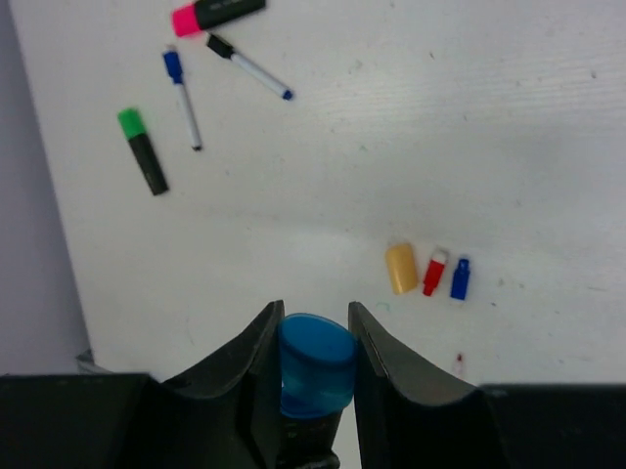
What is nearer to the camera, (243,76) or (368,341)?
(368,341)

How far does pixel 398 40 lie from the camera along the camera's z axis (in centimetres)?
30.0

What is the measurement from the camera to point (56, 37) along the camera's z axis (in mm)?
507

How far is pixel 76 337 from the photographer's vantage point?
27.09 inches

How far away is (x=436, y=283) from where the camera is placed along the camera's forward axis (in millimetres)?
323

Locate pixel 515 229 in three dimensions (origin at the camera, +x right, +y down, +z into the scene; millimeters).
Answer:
(149, -9, 292)

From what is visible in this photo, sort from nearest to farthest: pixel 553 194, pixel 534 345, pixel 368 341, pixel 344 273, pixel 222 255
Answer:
pixel 368 341
pixel 553 194
pixel 534 345
pixel 344 273
pixel 222 255

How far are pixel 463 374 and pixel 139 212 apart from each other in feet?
1.422

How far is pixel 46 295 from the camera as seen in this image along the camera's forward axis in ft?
2.085

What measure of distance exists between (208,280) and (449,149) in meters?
0.318

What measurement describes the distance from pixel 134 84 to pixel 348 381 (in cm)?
46.7

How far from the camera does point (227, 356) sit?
0.333ft

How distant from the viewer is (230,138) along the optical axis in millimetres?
404

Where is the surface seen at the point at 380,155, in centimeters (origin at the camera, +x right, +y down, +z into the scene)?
(5.2, -7.3, 33.0)

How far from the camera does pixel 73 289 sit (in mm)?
672

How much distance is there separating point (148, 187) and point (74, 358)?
1.356 feet

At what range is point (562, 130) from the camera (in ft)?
0.860

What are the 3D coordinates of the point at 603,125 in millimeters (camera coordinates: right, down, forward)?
(187, -76, 251)

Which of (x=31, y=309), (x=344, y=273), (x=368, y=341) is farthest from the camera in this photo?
(x=31, y=309)

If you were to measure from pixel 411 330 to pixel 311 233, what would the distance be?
0.133 meters

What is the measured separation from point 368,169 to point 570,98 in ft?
0.508

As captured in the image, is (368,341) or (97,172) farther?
(97,172)

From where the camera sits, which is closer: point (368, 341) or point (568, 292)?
point (368, 341)
